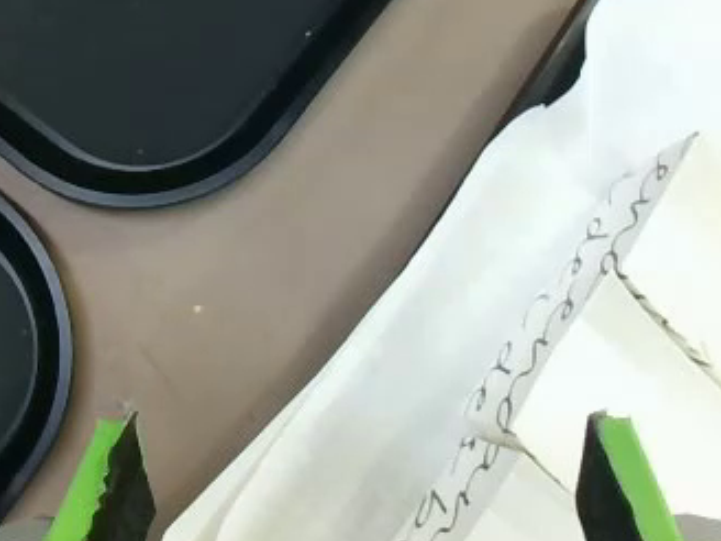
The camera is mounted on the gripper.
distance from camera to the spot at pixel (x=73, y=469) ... 23 centimetres
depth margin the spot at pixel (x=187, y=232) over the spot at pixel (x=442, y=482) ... 3 centimetres
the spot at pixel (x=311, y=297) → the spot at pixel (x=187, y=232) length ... 4 centimetres
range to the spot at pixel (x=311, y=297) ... 25 centimetres
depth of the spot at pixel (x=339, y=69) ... 26 centimetres
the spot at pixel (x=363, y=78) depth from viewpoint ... 26 centimetres
